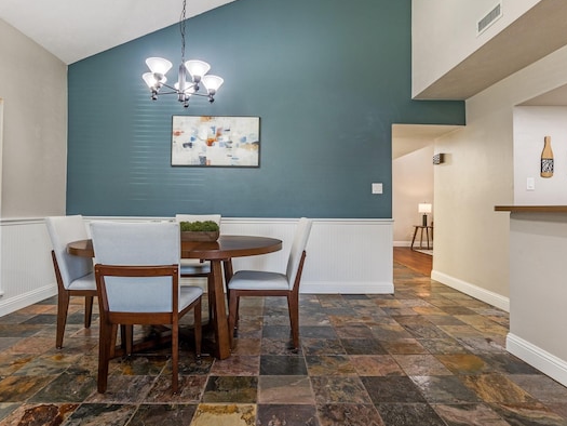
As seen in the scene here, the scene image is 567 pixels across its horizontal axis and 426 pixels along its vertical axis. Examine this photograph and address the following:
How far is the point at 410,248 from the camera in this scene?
763 cm

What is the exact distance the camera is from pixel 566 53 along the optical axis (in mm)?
2327

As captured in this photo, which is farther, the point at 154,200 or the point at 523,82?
the point at 154,200

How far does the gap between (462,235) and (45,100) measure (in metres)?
4.81

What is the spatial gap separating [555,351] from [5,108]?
4.44 metres

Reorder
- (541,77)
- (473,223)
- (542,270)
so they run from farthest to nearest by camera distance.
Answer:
(473,223)
(541,77)
(542,270)

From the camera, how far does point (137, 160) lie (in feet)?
11.6

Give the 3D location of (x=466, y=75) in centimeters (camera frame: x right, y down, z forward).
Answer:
(172, -130, 288)

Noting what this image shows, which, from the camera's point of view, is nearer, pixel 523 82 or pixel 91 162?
pixel 523 82

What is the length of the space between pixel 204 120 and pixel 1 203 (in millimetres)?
2007

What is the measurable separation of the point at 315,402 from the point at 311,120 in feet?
9.31

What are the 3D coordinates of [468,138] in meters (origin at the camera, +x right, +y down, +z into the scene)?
(2.13, -0.86, 3.54)

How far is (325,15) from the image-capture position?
3545mm

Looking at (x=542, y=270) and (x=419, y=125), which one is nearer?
(x=542, y=270)

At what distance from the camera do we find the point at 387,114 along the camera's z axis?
11.7 feet

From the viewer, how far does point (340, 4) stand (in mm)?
3538

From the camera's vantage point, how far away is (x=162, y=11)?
326 cm

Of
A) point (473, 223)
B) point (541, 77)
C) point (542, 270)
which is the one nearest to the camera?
point (542, 270)

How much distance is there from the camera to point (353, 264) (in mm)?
3575

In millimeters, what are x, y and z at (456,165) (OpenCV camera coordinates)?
(2119, -580, 3773)

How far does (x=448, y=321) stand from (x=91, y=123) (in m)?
4.19

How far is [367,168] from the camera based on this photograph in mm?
3554

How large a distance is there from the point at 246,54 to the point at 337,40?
3.50 ft
